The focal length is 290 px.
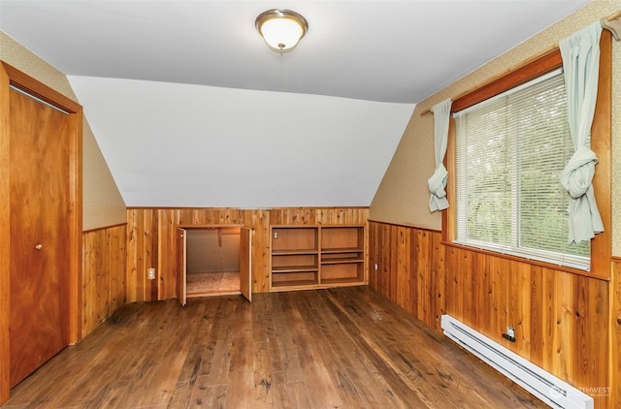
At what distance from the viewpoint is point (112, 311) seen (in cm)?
335

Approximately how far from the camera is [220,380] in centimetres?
210

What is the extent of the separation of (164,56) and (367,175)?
2818mm

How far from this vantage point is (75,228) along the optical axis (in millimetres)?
2598

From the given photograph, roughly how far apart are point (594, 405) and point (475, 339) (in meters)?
0.81

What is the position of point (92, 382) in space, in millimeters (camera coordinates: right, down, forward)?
(-1554, 1270, 2074)

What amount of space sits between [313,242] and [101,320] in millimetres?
2826

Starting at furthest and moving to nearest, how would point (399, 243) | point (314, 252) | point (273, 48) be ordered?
point (314, 252)
point (399, 243)
point (273, 48)

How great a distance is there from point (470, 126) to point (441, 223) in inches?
37.2

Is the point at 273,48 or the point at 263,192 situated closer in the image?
the point at 273,48

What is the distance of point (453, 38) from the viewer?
78.9 inches

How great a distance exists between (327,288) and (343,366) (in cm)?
213

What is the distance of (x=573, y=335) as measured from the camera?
5.78ft

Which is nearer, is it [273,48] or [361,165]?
[273,48]

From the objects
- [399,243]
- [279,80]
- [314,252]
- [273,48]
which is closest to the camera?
[273,48]

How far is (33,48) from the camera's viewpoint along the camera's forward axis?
2.15 metres

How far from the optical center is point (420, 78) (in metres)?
2.65

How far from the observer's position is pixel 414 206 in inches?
132

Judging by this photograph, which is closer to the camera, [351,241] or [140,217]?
[140,217]

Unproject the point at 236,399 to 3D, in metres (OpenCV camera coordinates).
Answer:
(-0.48, 1.27, 1.89)

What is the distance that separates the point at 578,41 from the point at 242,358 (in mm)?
3119

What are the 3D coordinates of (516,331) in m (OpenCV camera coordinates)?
(1.51, 0.93, 2.12)

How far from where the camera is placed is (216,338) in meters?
2.74
